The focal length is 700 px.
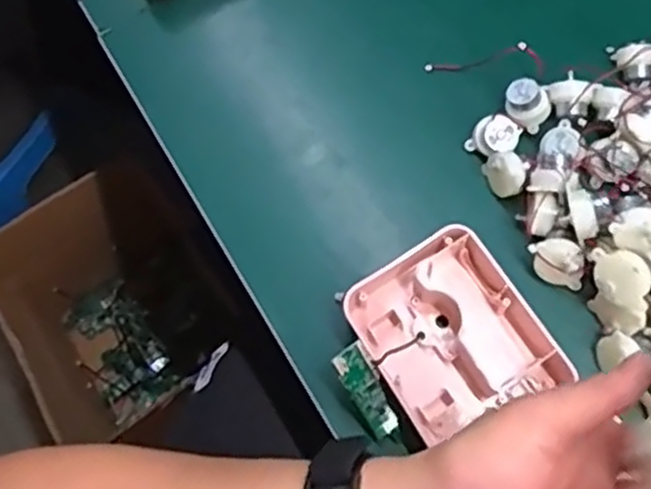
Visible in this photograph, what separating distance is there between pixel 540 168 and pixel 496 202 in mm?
44

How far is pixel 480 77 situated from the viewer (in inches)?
21.18

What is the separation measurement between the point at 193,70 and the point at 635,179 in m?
0.351

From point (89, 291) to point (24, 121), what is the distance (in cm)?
31.9

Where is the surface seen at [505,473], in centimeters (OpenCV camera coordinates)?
(7.5, 9.1, 30.3)

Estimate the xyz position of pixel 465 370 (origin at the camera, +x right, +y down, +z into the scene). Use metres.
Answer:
(0.094, 0.079, 0.475)

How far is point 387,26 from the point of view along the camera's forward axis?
1.840ft

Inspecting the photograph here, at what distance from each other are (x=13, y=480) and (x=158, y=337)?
841 mm

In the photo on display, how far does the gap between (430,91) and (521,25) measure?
5.13 inches

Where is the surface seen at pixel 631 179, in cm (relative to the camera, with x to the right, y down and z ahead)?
(21.5, -4.6, 47.7)

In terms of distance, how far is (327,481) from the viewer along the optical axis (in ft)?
1.089

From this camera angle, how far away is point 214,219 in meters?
0.512

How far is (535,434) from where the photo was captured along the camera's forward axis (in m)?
0.307

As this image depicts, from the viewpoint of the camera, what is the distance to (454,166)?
51.6cm

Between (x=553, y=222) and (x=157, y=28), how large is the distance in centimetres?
36.3

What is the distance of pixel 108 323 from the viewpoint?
1.210m

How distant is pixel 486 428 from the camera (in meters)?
0.313

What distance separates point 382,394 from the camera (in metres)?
0.453
